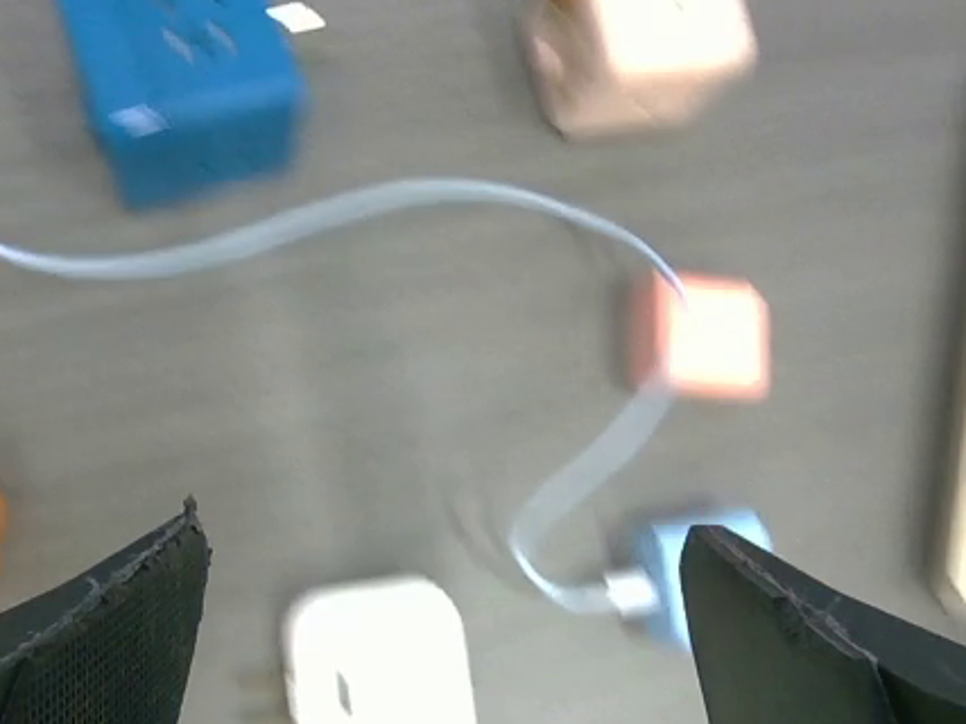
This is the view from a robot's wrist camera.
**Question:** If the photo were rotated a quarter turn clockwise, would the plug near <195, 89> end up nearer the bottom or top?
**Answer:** top

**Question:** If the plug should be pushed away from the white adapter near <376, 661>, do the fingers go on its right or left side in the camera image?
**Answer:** right

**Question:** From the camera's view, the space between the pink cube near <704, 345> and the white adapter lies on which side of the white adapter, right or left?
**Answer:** right

